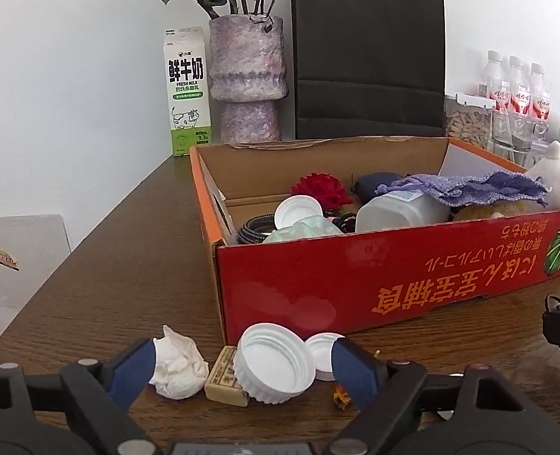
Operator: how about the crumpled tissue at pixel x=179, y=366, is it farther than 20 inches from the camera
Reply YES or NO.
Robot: NO.
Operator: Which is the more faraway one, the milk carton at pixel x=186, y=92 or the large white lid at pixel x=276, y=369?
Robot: milk carton
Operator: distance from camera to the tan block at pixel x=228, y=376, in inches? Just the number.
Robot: 7
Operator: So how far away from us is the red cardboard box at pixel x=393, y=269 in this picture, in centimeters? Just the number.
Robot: 19
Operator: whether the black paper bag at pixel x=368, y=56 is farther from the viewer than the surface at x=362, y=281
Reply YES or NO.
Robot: YES.
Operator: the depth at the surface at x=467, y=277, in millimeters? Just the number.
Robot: 217
